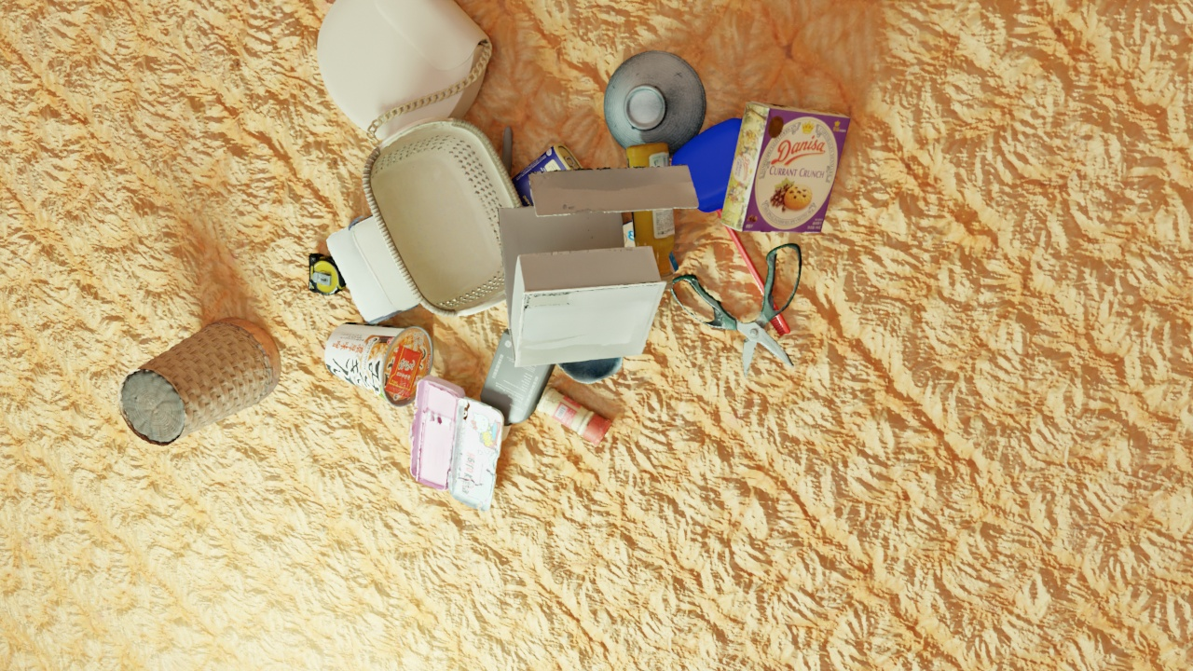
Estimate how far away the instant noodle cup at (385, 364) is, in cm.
128.7
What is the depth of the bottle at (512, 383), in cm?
126.9
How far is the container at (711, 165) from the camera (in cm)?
107.7
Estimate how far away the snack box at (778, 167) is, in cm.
102.8
